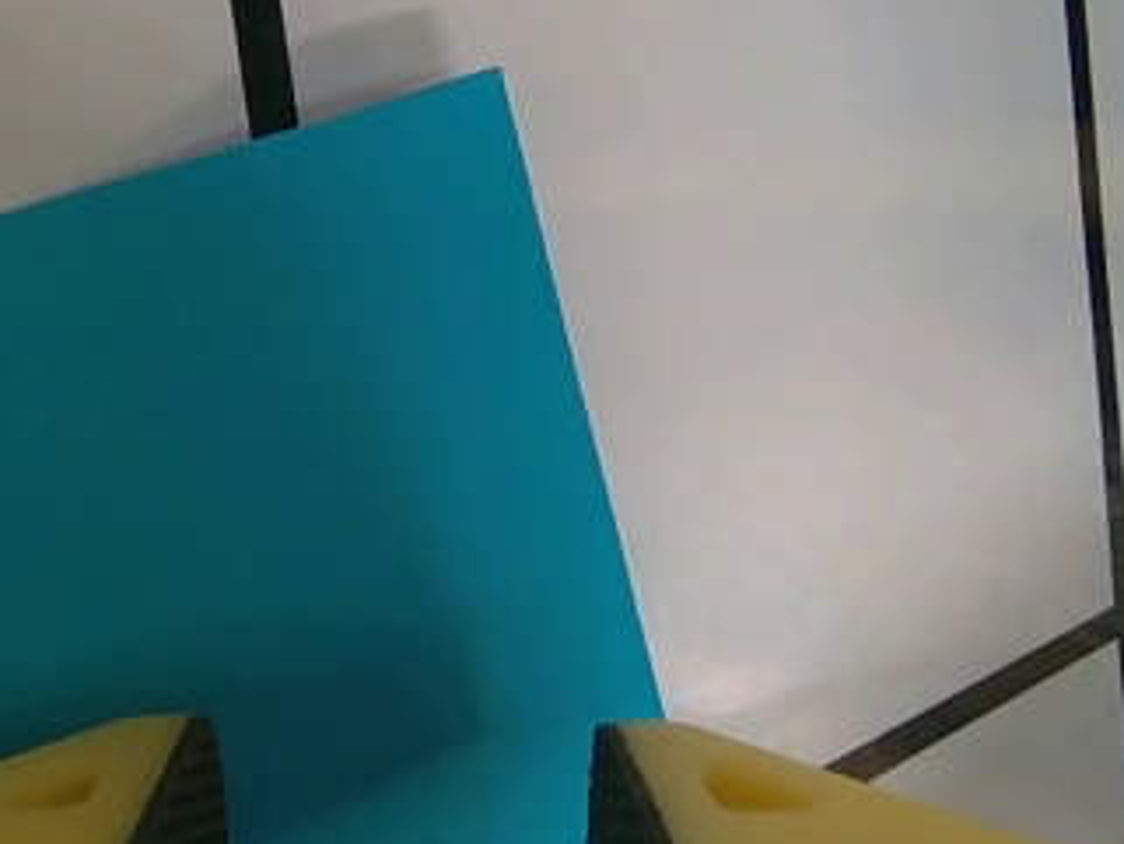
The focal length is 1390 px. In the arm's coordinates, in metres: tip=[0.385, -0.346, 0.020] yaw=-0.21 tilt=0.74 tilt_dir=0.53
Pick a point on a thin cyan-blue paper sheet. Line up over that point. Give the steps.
Thin cyan-blue paper sheet: pixel (218, 436)
Where the gripper would land: (331, 743)
Gap right in the picture ≈ -0.010 m
Gap up in the picture ≈ 0.023 m
Picture right, in the arm's axes = (cos(yaw), sin(yaw)) = (cos(-0.21), sin(-0.21)) = (0.978, -0.208)
Picture up, in the arm's axes = (-sin(yaw), cos(yaw)) = (0.208, 0.978)
Move = gap right * picture right + gap up * picture up = -0.010 * (0.978, -0.208) + 0.023 * (0.208, 0.978) = (-0.005, 0.025) m
Goal = tip + move = (0.385, -0.346) + (-0.005, 0.025) = (0.380, -0.321) m
Distance to move = sqrt((-0.005)^2 + 0.025^2) = 0.025 m
Lined up before the move (within 0.02 m)? 0.025 >= 0.02, so no
